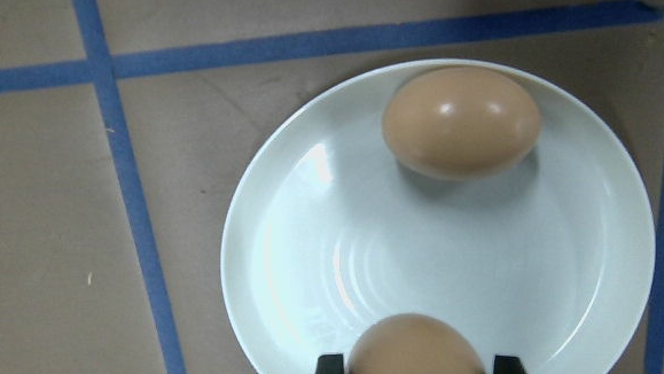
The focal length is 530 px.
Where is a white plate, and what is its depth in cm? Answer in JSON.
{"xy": [341, 282], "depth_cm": 24.4}
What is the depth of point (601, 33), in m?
0.210
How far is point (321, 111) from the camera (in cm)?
20.9
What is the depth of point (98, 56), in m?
0.217
